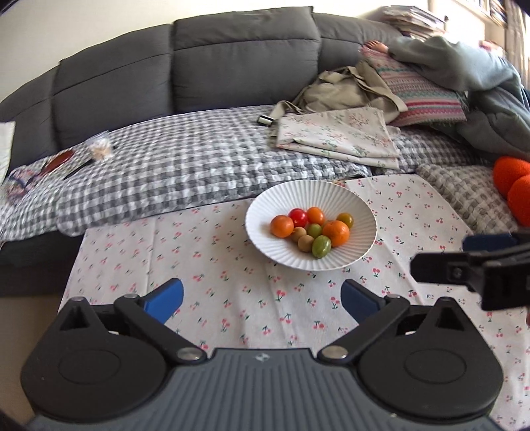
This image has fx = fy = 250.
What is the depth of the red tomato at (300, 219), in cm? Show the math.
True span: about 3.4 cm
Edge pixels: (294, 208), (304, 226)
Apparent span = sqrt((304 - 294)^2 + (226 - 208)^2) = 21 px
Distance from the camera = focal length * true span / apparent span = 250 * 3.4 / 21 = 40.5 cm
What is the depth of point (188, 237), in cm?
42.9
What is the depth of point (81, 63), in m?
0.688
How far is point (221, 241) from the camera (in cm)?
41.5
